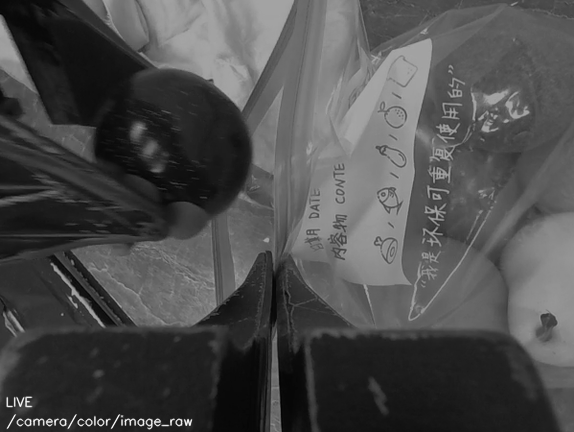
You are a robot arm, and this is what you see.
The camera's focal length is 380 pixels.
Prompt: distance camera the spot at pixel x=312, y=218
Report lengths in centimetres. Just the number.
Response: 12.8

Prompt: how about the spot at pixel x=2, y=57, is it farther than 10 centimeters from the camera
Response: Yes

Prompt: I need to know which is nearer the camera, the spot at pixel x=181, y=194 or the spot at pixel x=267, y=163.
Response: spot at pixel x=181, y=194

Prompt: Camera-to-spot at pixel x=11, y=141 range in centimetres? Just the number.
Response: 10.0

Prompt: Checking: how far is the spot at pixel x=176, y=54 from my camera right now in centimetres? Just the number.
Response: 31.0

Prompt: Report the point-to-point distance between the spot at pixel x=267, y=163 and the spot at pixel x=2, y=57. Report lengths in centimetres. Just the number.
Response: 26.7

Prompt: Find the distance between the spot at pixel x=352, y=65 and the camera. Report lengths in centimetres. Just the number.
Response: 26.8

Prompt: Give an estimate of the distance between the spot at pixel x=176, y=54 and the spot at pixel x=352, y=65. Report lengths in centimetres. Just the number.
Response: 14.8

